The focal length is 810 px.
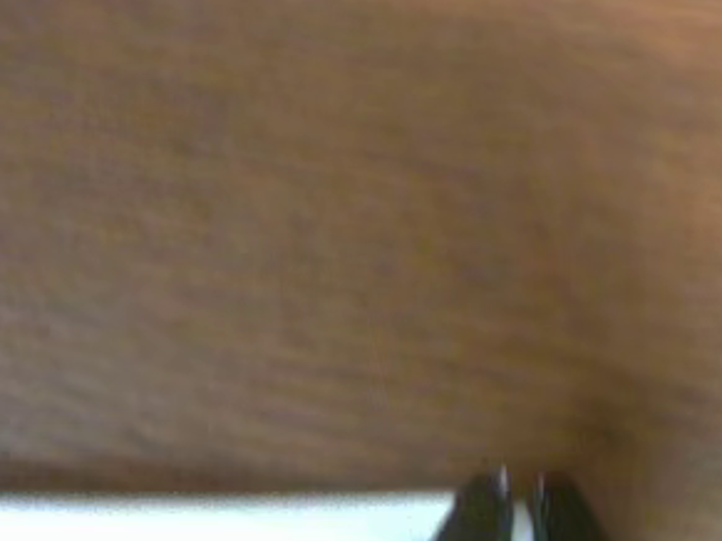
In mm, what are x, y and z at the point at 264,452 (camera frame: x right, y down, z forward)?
(-12, 25, 116)

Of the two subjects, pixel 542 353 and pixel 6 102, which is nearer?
pixel 542 353

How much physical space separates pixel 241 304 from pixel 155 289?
1.3 cm

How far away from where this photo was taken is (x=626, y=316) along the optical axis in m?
0.104

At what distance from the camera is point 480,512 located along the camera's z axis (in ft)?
0.269

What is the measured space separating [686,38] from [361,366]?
6.4 cm

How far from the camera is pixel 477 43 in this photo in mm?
111

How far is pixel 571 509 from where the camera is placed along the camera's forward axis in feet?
0.267

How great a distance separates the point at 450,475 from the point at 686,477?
3.1cm

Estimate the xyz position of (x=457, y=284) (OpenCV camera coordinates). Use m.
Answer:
(0.014, 0.002, 0.110)

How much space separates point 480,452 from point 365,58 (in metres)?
0.057

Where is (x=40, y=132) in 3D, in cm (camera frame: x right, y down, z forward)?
(-4.6, -2.0, 12.8)

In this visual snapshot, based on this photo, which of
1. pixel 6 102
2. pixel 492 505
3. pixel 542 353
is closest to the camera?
pixel 492 505

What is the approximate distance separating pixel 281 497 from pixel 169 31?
2.70 inches

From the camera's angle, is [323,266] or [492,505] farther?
[323,266]

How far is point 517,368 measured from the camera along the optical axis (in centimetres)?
10.8

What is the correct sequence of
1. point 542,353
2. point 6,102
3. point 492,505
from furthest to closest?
1. point 6,102
2. point 542,353
3. point 492,505

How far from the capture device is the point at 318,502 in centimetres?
11.4

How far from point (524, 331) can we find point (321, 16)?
2.11 inches

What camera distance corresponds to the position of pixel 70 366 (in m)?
0.124

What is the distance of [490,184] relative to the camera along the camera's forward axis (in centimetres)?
11.0

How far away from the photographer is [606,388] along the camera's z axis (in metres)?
0.105
